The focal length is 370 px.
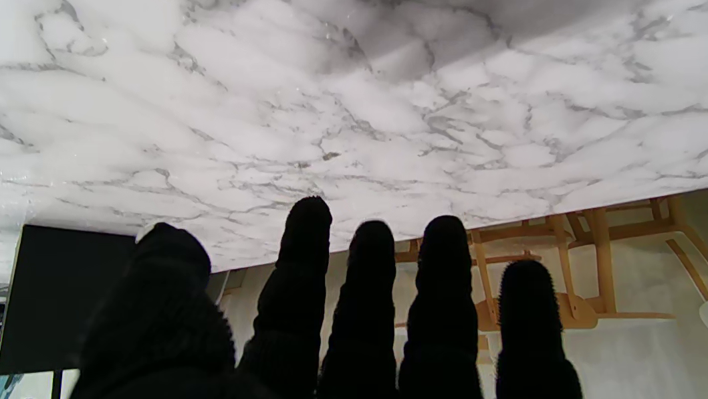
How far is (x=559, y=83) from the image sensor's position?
7.08 inches

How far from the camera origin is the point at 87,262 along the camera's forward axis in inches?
15.52

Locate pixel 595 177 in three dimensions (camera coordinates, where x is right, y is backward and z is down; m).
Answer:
(0.202, -0.307, -0.018)

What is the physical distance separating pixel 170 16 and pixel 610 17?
0.16m

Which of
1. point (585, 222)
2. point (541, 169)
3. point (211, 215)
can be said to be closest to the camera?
point (541, 169)

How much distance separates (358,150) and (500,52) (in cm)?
10.6

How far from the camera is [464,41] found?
0.492 feet

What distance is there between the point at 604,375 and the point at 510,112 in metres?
0.49

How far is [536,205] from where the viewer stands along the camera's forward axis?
378mm

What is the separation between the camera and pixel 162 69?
0.16m

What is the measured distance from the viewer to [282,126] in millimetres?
207

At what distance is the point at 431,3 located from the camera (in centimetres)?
13.1

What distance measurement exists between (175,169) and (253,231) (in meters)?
0.18

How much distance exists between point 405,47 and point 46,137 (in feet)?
0.68

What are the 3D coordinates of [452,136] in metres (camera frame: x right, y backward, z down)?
(0.061, -0.229, -0.038)

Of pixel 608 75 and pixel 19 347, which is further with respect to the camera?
pixel 19 347

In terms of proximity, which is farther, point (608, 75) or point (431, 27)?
point (608, 75)

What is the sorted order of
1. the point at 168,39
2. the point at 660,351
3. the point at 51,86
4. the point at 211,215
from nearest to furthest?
the point at 168,39
the point at 51,86
the point at 211,215
the point at 660,351

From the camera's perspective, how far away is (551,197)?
35.0 centimetres

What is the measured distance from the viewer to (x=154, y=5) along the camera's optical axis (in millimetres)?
127

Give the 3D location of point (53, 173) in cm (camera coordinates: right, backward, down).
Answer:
(-21.1, -25.3, -1.8)

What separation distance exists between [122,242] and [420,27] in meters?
0.43

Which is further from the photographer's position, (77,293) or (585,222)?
(585,222)
